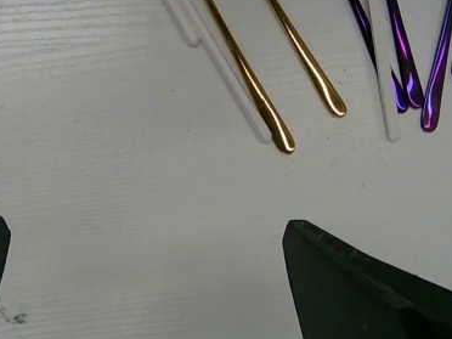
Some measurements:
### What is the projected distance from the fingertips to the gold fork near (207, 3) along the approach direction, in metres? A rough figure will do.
0.18 metres

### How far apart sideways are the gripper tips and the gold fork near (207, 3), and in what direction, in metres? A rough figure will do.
0.03 metres right

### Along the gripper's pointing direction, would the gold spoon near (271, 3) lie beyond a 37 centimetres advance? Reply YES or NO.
NO

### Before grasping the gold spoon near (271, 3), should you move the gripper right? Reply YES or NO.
YES

